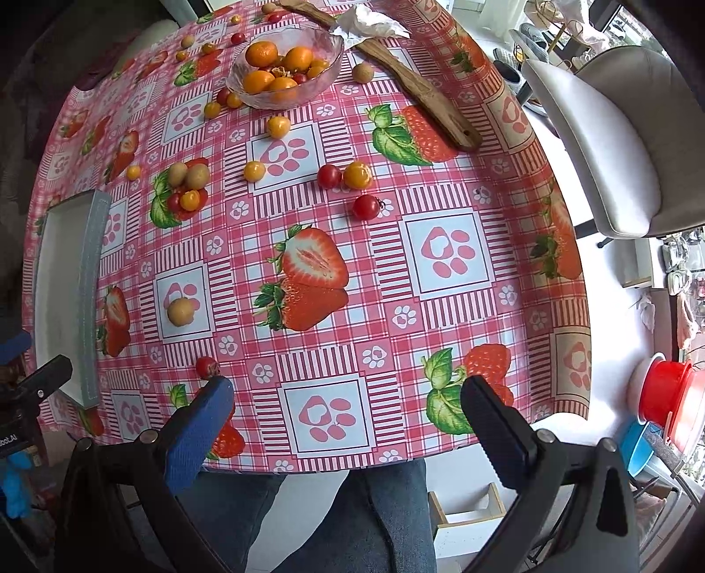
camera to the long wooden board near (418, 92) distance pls 8.5 in.
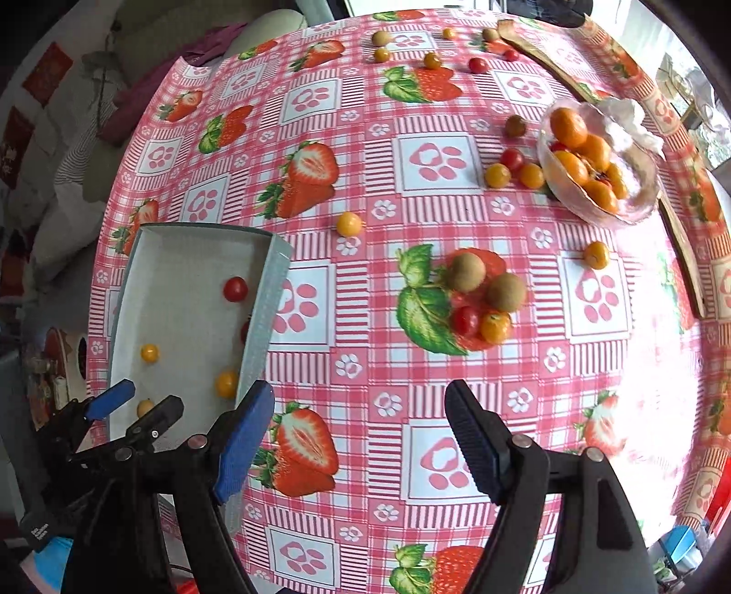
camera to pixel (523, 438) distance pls 2.8 in.
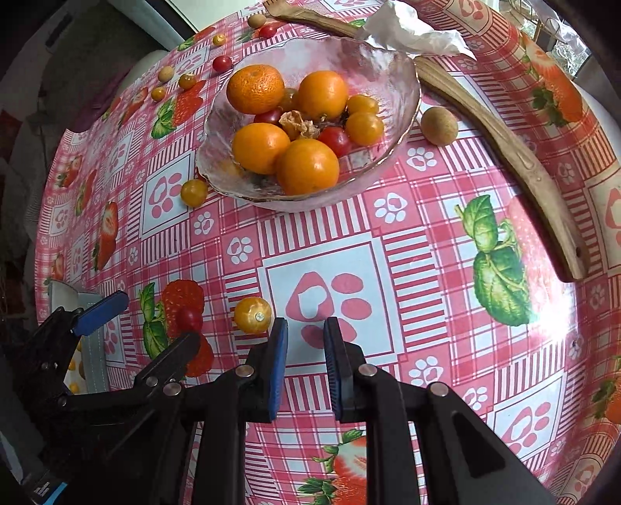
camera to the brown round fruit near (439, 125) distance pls 4.2 in.
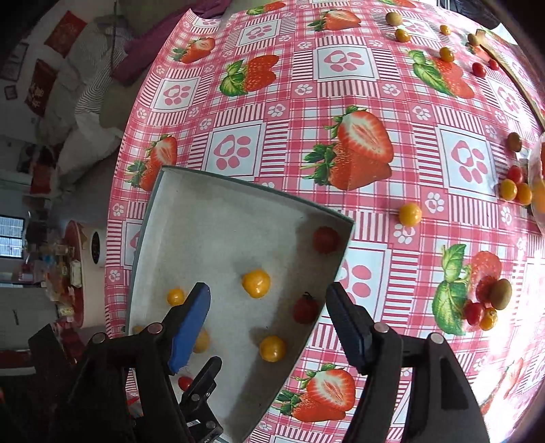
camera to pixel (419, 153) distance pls 5.7 in.
